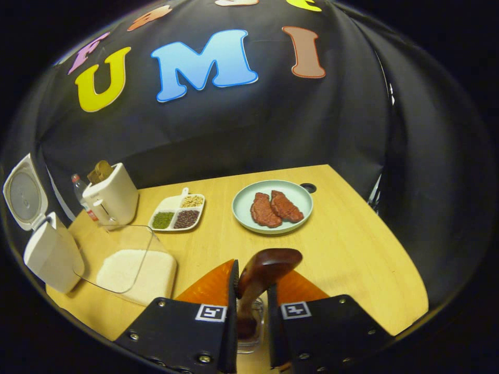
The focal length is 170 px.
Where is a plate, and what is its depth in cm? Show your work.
Pixel: (298, 195)
Endpoints: (232, 206), (312, 206)
Size in pixels = 312 - 232 = 80 px
Real size: about 19.9 cm
Depth = focal length * real size / size in pixels = 170 * 19.9 / 80 = 42.3 cm
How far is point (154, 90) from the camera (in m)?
0.397
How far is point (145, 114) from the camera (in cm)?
44.1
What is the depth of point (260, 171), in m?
0.617
